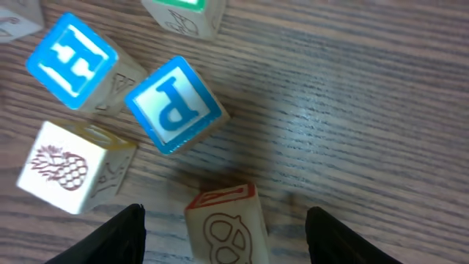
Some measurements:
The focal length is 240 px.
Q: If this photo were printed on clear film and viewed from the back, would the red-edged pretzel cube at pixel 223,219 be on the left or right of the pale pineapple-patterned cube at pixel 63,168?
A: Left.
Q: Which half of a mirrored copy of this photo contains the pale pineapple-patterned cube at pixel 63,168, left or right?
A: Right.
